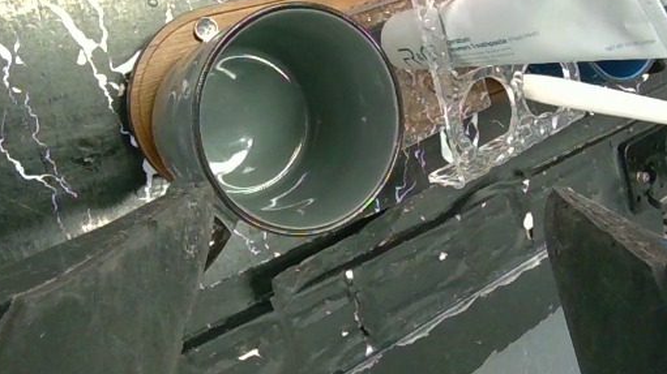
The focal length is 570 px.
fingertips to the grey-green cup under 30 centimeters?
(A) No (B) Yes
B
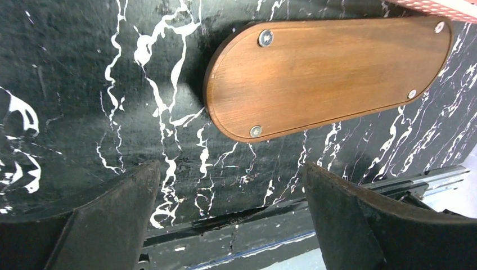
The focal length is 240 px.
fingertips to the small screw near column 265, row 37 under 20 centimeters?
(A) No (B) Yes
B
